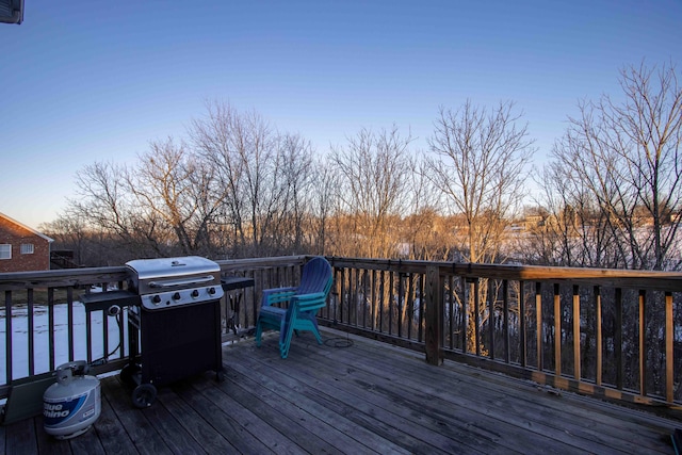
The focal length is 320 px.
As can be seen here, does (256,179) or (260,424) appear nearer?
(260,424)

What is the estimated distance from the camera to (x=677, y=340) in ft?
20.9

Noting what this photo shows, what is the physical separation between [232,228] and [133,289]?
31.2 feet

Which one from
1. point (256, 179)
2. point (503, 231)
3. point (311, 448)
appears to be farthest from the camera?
point (256, 179)

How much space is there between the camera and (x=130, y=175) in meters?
11.7

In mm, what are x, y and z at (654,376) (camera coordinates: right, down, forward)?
(6524, 3101, 6645)

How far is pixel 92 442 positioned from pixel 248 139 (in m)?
10.2

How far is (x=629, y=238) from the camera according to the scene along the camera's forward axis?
7.04m

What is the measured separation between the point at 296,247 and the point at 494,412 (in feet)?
31.0

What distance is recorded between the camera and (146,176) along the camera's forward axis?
11508mm

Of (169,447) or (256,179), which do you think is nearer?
(169,447)

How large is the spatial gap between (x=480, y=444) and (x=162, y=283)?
2217 millimetres

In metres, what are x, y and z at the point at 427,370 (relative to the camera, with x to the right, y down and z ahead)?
(0.75, 1.23, 2.75)

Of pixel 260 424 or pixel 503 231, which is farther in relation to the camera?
pixel 503 231

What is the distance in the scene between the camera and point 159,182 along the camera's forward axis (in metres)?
11.6

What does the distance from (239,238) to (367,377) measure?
9.75 m

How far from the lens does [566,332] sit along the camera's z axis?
8.70 metres

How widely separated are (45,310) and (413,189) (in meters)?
14.3

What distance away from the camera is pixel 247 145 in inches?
429

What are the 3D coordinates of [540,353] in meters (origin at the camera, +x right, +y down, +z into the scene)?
(1.54, 0.97, 2.47)

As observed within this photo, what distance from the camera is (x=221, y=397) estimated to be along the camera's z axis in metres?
2.28

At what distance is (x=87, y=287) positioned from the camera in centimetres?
247

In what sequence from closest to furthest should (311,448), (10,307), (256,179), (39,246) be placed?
(311,448) → (10,307) → (256,179) → (39,246)
